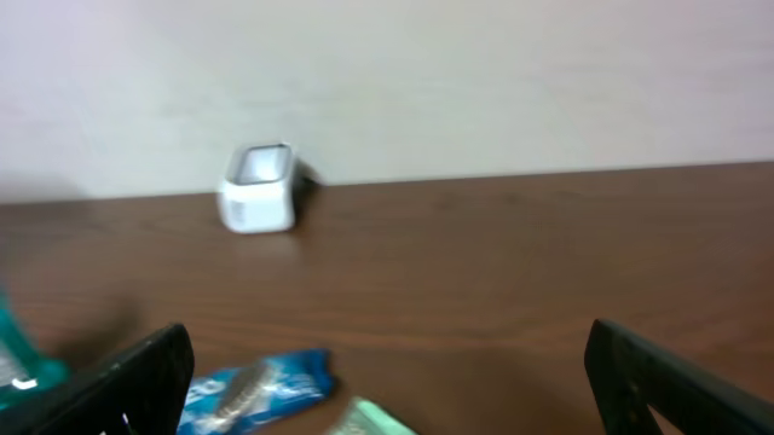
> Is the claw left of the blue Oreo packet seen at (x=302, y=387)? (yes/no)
No
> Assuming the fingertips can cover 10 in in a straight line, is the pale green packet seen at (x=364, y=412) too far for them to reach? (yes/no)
No
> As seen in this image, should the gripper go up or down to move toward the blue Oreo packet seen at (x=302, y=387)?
Down
